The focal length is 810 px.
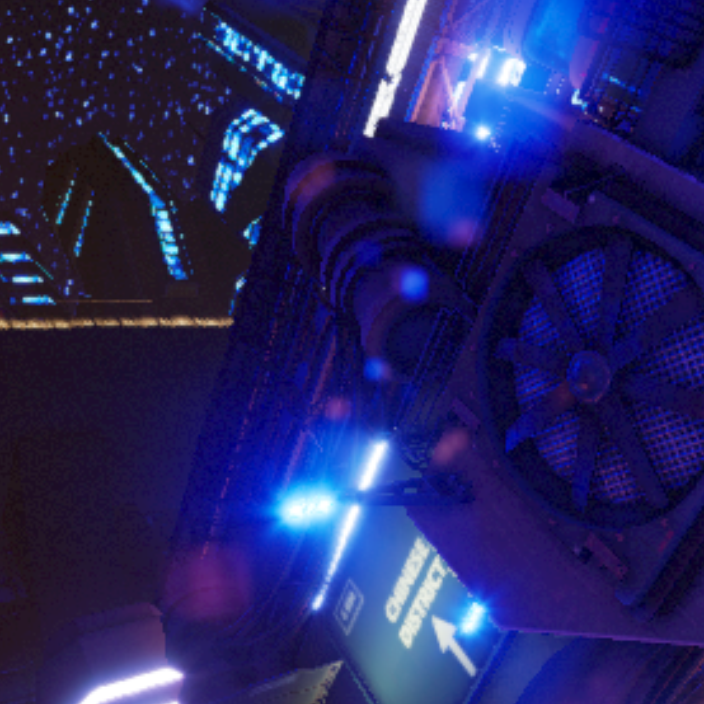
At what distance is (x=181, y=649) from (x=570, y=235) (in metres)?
24.2

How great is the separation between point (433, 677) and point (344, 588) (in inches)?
159

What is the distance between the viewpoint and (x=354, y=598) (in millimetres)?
23412

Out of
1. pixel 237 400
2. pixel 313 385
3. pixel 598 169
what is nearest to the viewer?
pixel 598 169

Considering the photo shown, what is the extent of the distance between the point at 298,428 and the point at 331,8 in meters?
25.4

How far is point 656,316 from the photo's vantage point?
9.38 metres

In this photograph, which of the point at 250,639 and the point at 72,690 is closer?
the point at 250,639

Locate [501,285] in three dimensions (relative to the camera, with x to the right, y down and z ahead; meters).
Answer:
(2.13, -0.95, 11.26)

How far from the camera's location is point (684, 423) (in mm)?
9489

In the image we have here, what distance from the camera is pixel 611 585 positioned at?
11025mm

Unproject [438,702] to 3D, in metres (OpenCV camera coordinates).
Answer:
(2.24, 8.80, 20.64)

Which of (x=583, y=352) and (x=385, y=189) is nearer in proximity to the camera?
(x=583, y=352)

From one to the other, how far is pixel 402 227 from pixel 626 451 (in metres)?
11.4

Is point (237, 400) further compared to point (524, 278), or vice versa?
point (237, 400)

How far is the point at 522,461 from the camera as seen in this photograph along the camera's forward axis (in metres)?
11.4

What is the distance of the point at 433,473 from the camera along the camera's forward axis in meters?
13.9

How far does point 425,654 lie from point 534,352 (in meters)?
12.6

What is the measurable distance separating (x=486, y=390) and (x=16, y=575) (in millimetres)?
80123

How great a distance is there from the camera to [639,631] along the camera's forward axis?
10.7 meters

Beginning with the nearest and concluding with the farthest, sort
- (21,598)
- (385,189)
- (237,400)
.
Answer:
(385,189)
(237,400)
(21,598)

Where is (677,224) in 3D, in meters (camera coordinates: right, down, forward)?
(3.79, -1.49, 9.20)

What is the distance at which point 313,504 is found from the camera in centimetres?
1175

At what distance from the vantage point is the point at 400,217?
66.3 ft
